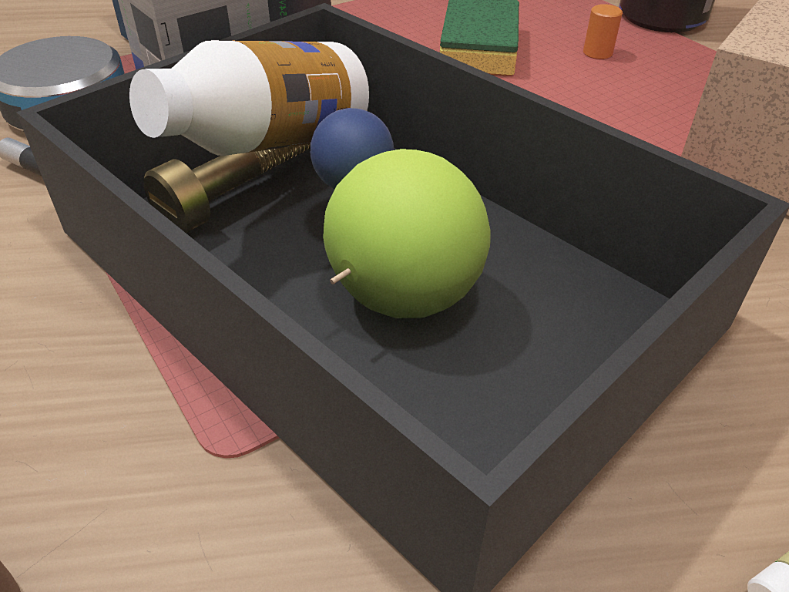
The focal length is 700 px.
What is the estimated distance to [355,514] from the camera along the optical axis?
27.5 centimetres

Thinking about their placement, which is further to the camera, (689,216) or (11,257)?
(11,257)

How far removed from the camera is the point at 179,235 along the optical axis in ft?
0.909

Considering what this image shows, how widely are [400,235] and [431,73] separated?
15.0 cm

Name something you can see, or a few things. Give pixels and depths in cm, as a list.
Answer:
- ball (347, 142): 33.9 cm
- bolt (206, 183): 38.5 cm

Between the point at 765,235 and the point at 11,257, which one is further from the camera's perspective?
the point at 11,257

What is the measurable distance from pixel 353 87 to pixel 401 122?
0.064 metres

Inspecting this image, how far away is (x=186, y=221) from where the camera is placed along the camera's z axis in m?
0.373

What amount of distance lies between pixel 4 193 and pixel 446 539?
0.354 metres

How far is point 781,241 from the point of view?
0.401 m

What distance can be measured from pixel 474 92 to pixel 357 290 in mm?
142

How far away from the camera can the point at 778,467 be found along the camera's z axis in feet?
0.961

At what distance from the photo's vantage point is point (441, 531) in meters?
0.225

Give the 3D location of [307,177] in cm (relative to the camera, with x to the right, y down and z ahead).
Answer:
(-5.3, -7.3, 43.3)

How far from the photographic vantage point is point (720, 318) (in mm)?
314

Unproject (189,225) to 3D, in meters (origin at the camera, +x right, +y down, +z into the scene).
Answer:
(-0.110, -0.038, 0.378)

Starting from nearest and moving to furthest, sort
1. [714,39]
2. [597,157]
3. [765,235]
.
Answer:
[765,235] < [597,157] < [714,39]

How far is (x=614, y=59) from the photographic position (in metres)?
0.562
